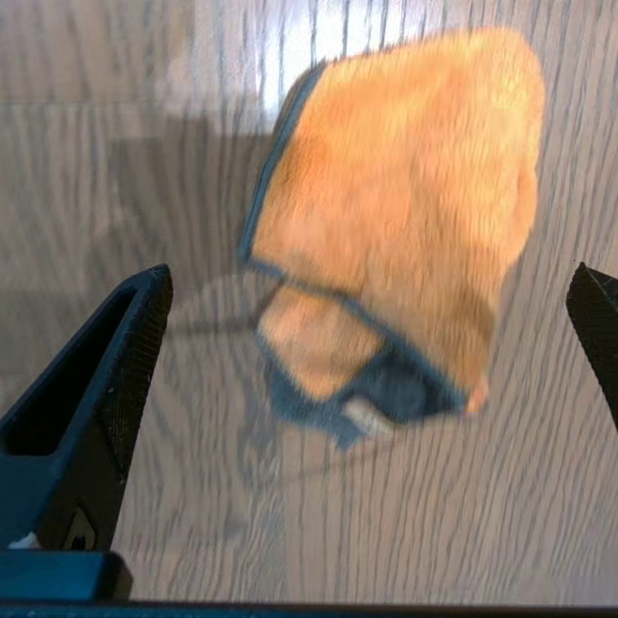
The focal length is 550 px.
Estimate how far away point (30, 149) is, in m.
0.203
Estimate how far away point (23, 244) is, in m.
0.217
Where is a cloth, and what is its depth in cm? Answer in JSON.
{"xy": [396, 196], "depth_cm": 20.2}
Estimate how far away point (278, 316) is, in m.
0.228
